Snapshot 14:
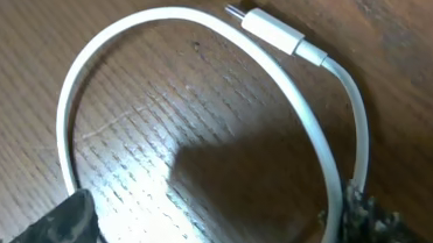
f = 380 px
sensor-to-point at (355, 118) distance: 10.7 centimetres
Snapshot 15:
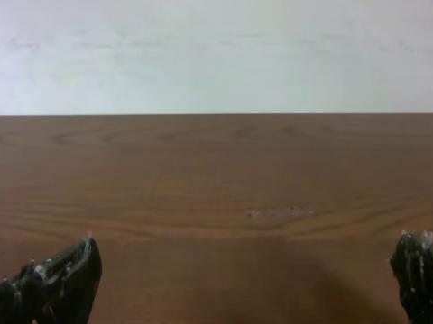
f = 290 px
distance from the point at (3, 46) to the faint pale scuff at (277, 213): 59.7 centimetres
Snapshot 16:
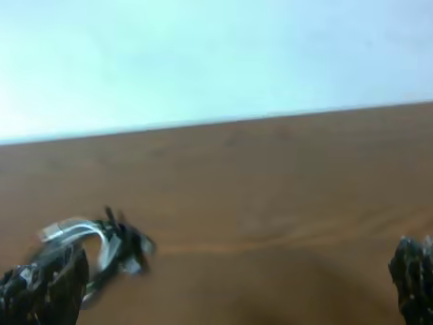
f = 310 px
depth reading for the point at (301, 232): 36.0 centimetres
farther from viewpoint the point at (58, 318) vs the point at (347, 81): The point at (347, 81)
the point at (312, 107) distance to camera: 62.4 centimetres
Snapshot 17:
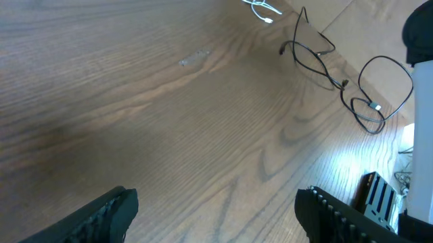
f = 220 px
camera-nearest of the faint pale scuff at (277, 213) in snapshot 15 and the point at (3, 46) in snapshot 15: The faint pale scuff at (277, 213) in snapshot 15
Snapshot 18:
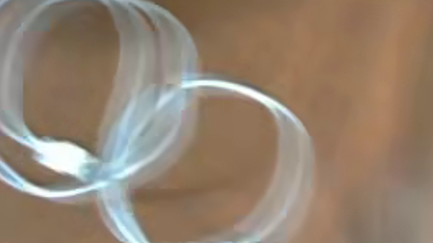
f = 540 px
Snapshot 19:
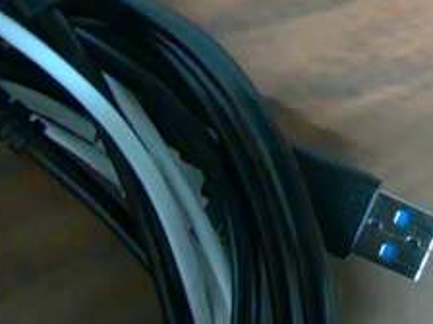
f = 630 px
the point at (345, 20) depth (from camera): 13.6 centimetres
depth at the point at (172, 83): 11.4 centimetres
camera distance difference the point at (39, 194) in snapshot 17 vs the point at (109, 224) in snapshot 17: 16.0 centimetres
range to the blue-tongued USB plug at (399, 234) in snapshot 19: 11.5 centimetres
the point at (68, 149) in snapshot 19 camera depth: 12.4 centimetres
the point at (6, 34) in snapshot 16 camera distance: 55.9 centimetres
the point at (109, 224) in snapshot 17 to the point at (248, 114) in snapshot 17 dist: 36.4 centimetres
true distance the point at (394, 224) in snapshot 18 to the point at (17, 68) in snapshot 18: 21.1 centimetres
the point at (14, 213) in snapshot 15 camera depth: 38.3 centimetres
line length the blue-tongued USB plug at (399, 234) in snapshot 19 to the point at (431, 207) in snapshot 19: 1.7 centimetres
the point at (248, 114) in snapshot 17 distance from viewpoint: 42.9 centimetres
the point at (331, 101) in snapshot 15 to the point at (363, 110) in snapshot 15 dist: 7.4 centimetres
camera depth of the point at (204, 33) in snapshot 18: 28.6 centimetres
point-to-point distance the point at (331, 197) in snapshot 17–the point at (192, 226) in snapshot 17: 24.9 centimetres
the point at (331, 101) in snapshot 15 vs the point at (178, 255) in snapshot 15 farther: The point at (331, 101) in snapshot 15
